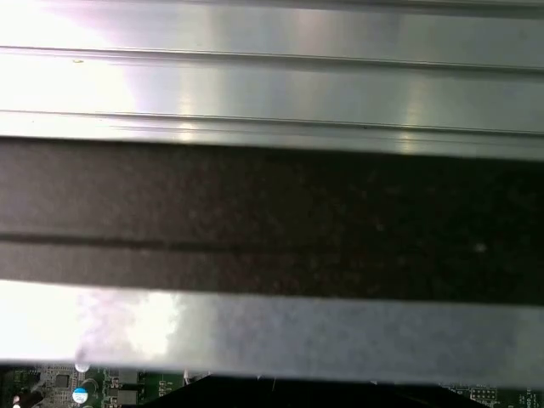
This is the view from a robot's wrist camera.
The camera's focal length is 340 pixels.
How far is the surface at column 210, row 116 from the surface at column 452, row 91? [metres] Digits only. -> 0.150
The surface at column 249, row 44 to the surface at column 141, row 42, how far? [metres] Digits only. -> 0.067
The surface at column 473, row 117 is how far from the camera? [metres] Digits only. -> 0.206
